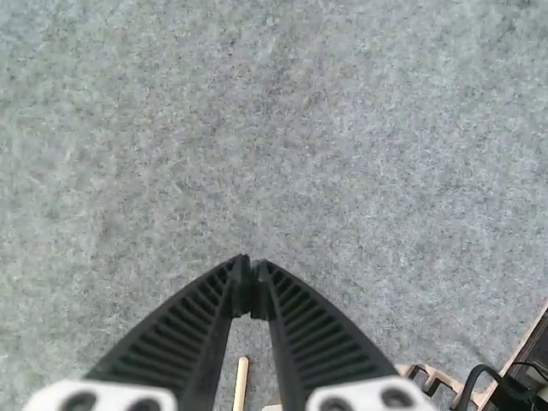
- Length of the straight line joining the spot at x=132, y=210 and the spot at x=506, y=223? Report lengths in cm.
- 21.9 cm
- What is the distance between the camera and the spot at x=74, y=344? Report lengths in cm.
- 23.5 cm
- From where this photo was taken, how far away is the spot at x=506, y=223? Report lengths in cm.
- 21.8 cm
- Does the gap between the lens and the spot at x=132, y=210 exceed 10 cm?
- yes
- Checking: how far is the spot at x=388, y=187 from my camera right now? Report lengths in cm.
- 22.5 cm
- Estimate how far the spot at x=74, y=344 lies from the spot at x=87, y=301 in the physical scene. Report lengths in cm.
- 2.7 cm
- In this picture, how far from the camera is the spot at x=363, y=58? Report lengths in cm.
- 23.2 cm
